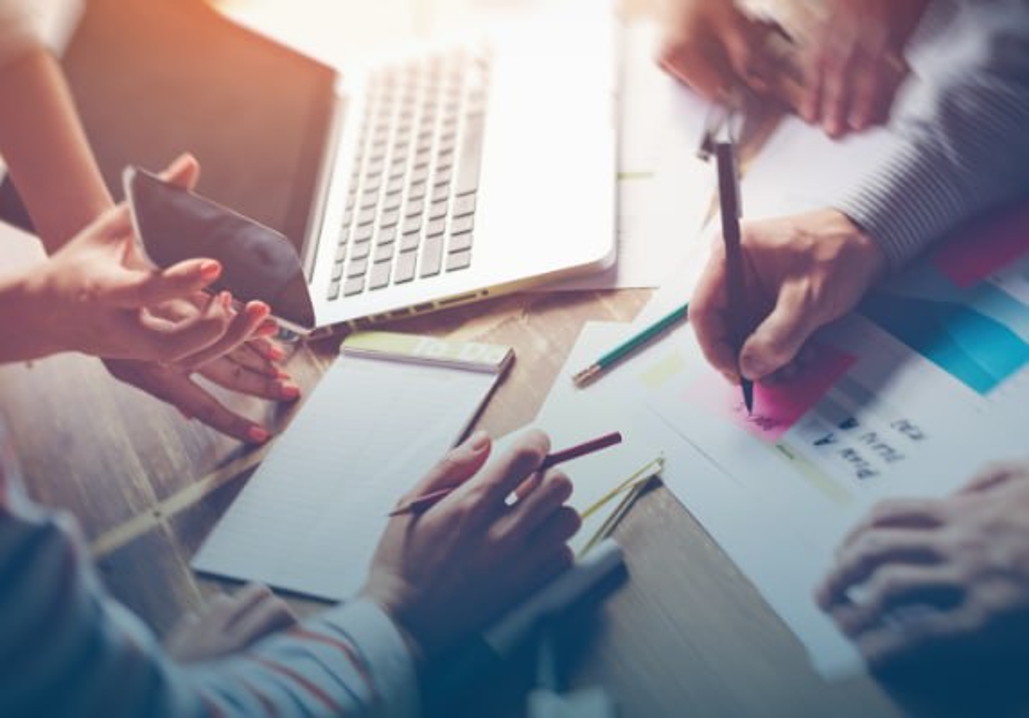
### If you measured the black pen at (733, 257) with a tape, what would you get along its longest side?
14.1 cm.

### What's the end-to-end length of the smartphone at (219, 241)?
13.2 cm.

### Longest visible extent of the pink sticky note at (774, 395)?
9.2 cm.

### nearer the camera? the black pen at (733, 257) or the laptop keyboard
The black pen.

